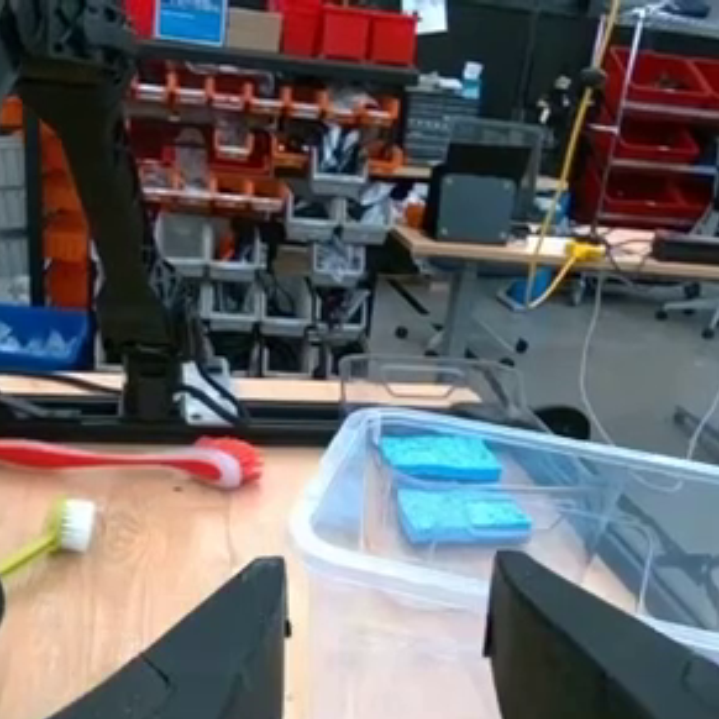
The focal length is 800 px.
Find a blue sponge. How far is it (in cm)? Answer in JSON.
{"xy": [450, 458], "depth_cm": 49.8}
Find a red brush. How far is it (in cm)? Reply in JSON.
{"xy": [226, 460], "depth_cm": 68.2}
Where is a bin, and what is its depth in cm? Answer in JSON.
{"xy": [685, 539], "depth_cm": 47.7}
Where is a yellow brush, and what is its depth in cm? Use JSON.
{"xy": [70, 520], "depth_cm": 57.6}
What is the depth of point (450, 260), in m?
2.403
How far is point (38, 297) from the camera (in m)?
2.702
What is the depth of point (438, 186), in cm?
228.7
